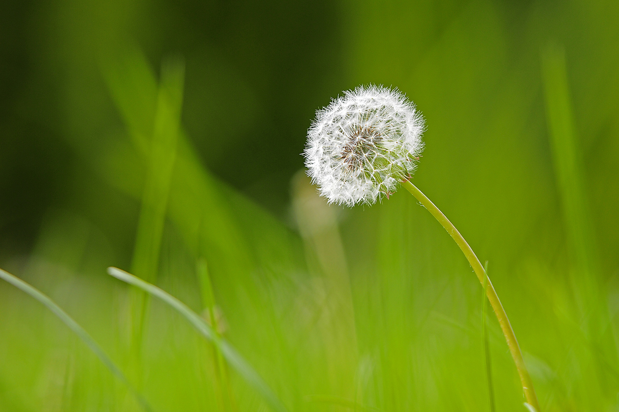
**Question:** Need the camera-distance difference: the spot at pixel (406, 292) minus the dandelion seed at pixel (364, 144).
A. 6.9 centimeters
B. 14.8 centimeters
**Answer:** A

**Question:** Is the seed head center out past 40 centimeters from the camera?
A. No
B. Yes
**Answer:** A

**Question:** Depth of the spot at pixel (351, 128) from the viewer?
A. 18.5 centimeters
B. 30.6 centimeters
**Answer:** A

**Question:** the depth at the spot at pixel (339, 164)?
A. 11.6 centimeters
B. 7.4 centimeters
C. 18.3 centimeters
**Answer:** C

**Question:** How far is the spot at pixel (331, 139) from where the picture was taken?
A. 18.9 centimeters
B. 40.3 centimeters
C. 27.6 centimeters
**Answer:** A

**Question:** how far is the dandelion seed at pixel (364, 144) from the spot at pixel (331, 139) in real life
(Unit: centimetres)
**Answer:** 1.5 centimeters

**Question:** Checking: how far is the spot at pixel (406, 292) from the seed head center at pixel (361, 147)?
A. 3.3 centimeters
B. 5.5 centimeters
C. 9.3 centimeters
**Answer:** C

